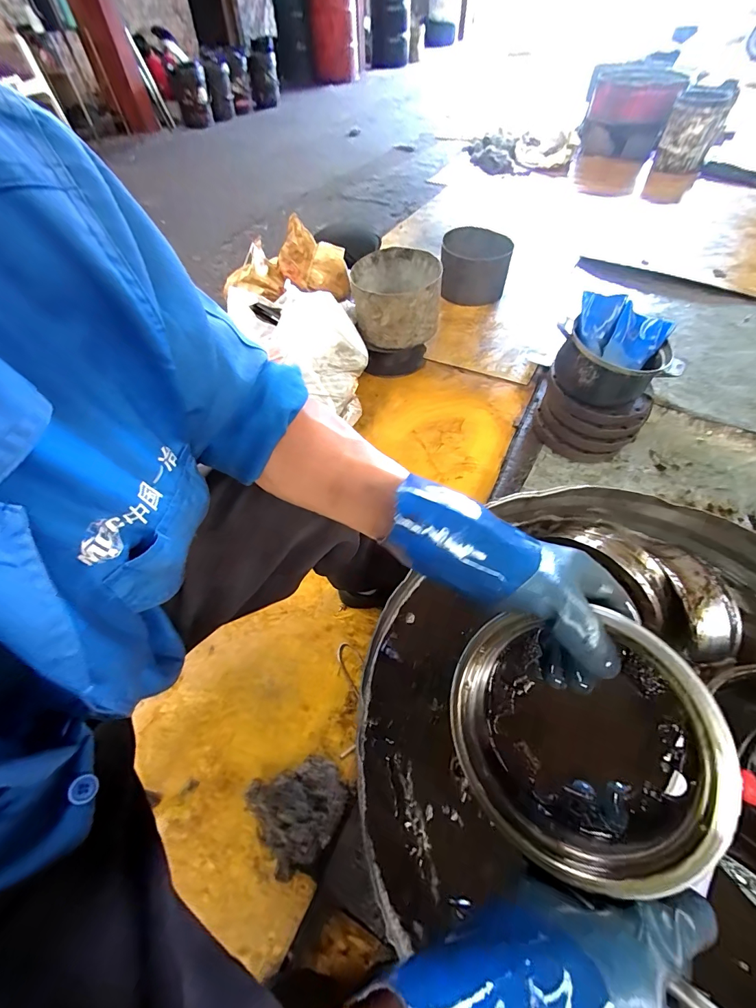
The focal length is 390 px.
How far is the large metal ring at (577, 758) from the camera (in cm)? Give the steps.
Edges: (599, 606), (599, 896)
Physical size: about 20.1 cm
Size in pixels = 896 - 606 = 290 px
Distance = focal length * physical size / size in pixels = 390 * 20.1 / 290 = 27.0 cm
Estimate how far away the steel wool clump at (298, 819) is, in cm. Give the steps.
Edges: (272, 776), (314, 875)
Physical size: about 17.8 cm
Size in pixels = sqrt((314 - 272)^2 + (875 - 776)^2) = 108 px
Distance = focal length * physical size / size in pixels = 390 * 17.8 / 108 = 64.3 cm
